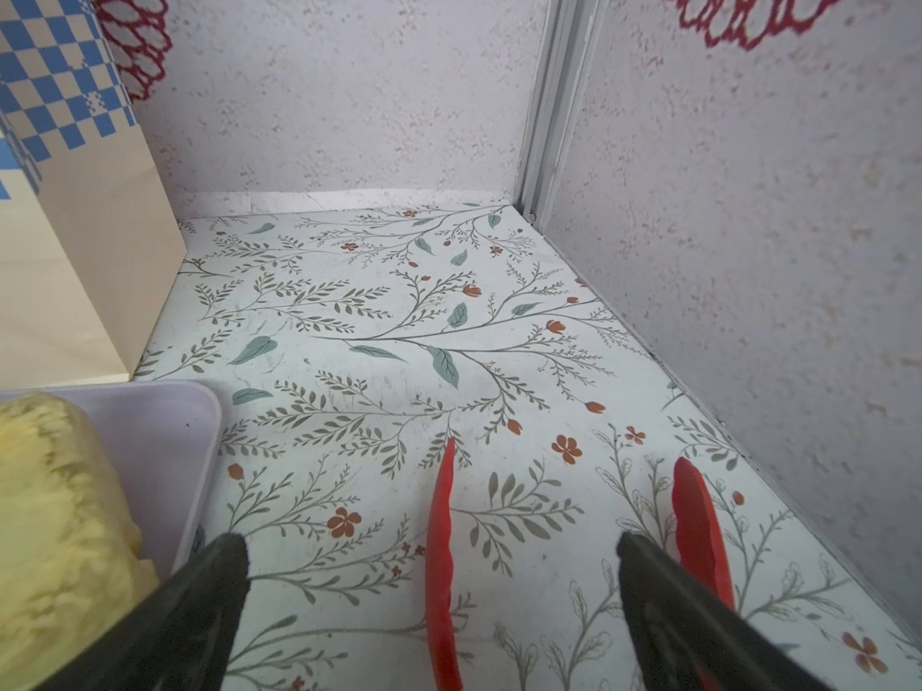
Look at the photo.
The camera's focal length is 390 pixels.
Hey, are your fingertips off to the right of the lilac tray near (159, 421)? True or false? True
which way do i move the gripper sideways to get away from the bag near (36, 246)? right
Image-space vertical direction needed to move the yellow loaf near (17, 572) onto the bag near (36, 246): up or down? up
In the image, is the lilac tray near (159, 421) up or down from the bag near (36, 246)? down
which way from the gripper is the yellow loaf near (17, 572) in the image, left or right? left
